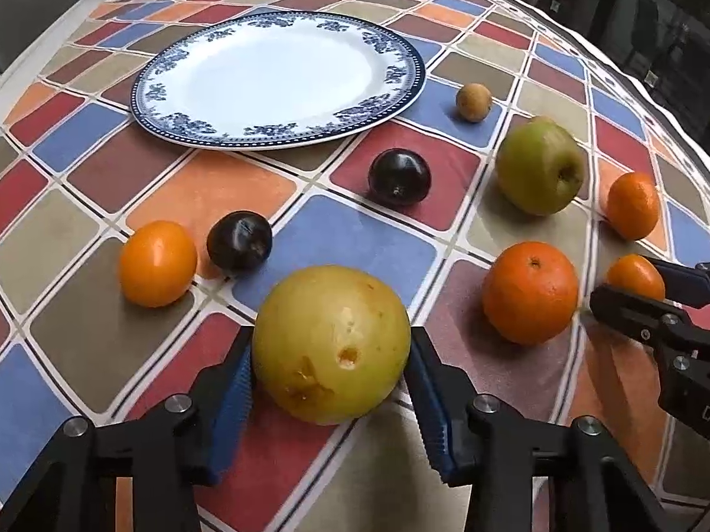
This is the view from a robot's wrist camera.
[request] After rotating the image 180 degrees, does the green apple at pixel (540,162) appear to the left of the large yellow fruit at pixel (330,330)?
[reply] yes
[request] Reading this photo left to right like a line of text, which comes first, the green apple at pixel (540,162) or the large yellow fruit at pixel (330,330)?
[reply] the large yellow fruit
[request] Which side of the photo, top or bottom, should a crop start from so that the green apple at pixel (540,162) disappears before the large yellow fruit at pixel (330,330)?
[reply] top
